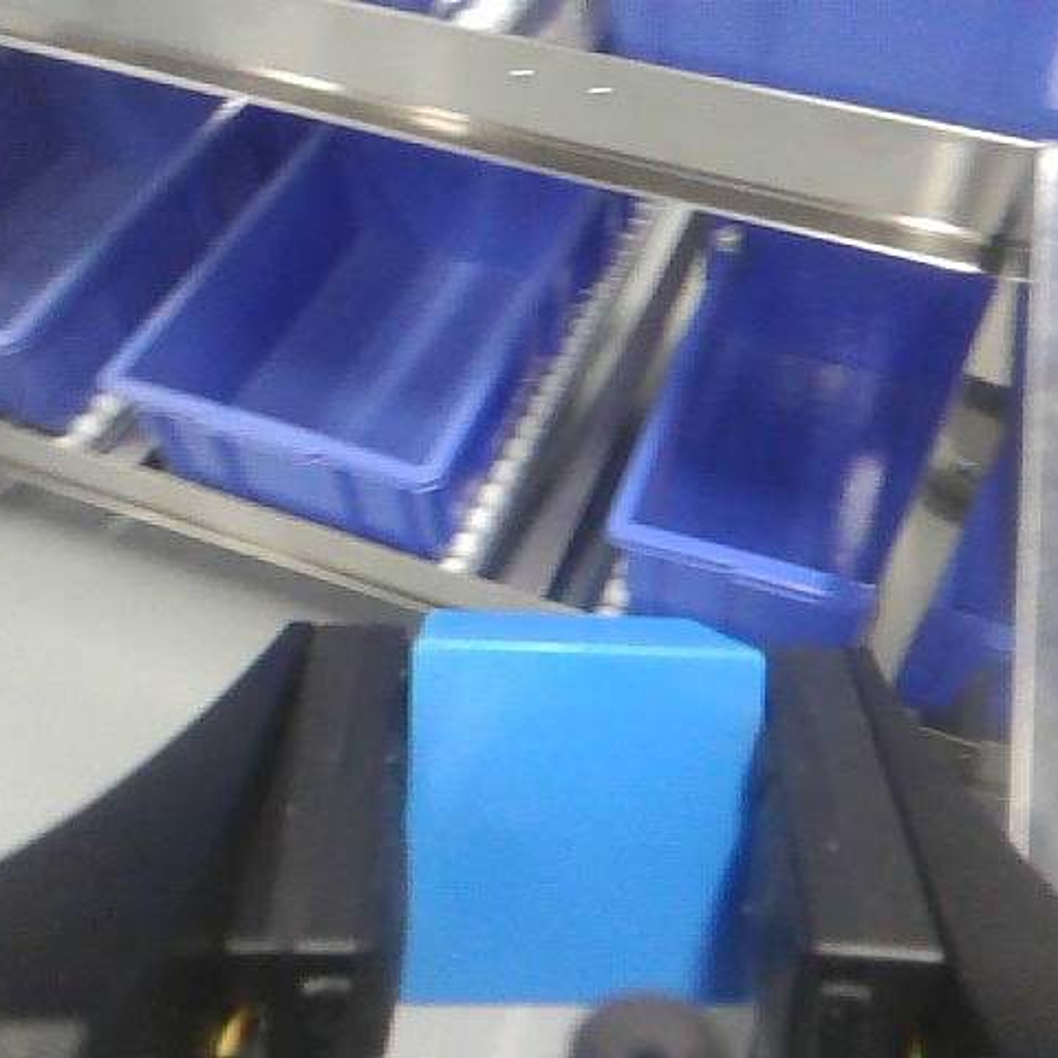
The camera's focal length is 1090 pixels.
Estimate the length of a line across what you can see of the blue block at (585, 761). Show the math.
Real span ≈ 4.3 cm
Endpoints: (577, 1003), (590, 618)
Span in the image = sqrt((590 - 577)^2 + (1003 - 618)^2) = 385 px
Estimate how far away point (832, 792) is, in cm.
9.2
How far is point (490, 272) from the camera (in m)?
1.360
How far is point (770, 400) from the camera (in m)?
1.258
